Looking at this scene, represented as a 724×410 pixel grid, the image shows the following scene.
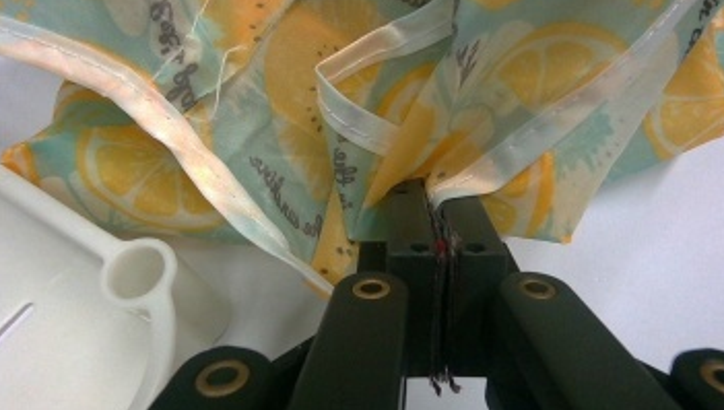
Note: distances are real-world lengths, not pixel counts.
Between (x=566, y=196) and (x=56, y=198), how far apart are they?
130 mm

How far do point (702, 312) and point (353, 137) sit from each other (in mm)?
107

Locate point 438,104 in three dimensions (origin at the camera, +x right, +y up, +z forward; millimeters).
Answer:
(16, 21, 91)

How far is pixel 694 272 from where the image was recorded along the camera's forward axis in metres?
0.12

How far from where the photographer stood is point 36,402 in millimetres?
126

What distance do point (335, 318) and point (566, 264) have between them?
9.1 centimetres

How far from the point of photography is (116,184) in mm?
125

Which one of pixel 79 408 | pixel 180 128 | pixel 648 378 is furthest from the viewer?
pixel 79 408

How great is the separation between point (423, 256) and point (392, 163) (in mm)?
26

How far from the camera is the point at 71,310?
5.43 inches

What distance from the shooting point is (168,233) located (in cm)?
13.2

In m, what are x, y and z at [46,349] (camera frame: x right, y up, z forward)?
(-0.090, -0.042, 0.133)

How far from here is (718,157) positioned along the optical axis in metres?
0.14

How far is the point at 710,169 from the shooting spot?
5.46 inches

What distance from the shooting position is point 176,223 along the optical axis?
12.9cm

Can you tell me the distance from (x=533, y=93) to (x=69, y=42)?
95mm

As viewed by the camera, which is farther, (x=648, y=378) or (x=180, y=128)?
(x=180, y=128)

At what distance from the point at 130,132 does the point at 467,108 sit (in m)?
0.10

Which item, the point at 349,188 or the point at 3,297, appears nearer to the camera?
the point at 349,188

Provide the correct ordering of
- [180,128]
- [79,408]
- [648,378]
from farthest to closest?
[79,408] > [180,128] > [648,378]

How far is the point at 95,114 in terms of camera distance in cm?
13.2

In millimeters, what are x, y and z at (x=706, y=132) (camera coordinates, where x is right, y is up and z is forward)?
(104, 22, 129)

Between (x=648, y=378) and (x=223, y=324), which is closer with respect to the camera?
(x=648, y=378)
